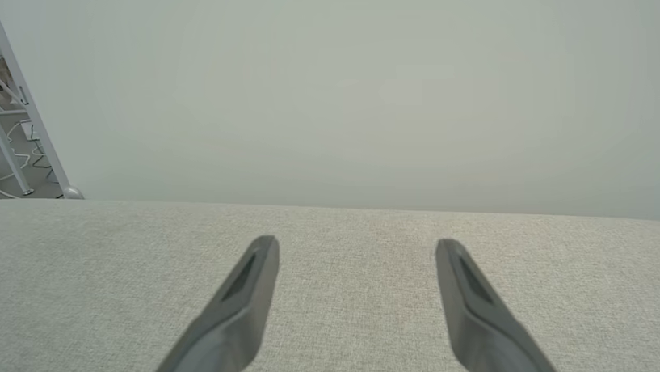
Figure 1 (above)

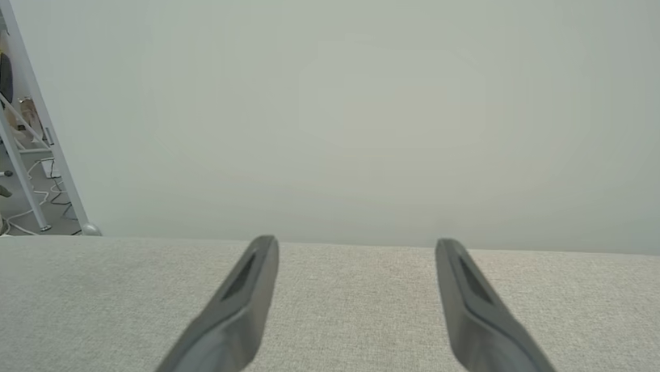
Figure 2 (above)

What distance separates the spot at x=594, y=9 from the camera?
49.6 cm
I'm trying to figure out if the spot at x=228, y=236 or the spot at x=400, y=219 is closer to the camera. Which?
The spot at x=400, y=219
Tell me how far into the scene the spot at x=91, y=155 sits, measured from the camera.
79.3 cm
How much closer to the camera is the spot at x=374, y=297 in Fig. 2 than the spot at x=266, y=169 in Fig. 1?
34.3 cm
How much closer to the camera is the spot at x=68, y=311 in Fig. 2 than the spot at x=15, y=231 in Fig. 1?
7.8 cm
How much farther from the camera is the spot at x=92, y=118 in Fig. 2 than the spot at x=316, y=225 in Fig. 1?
31.5 cm
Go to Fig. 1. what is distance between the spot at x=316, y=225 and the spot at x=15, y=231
34.8 cm
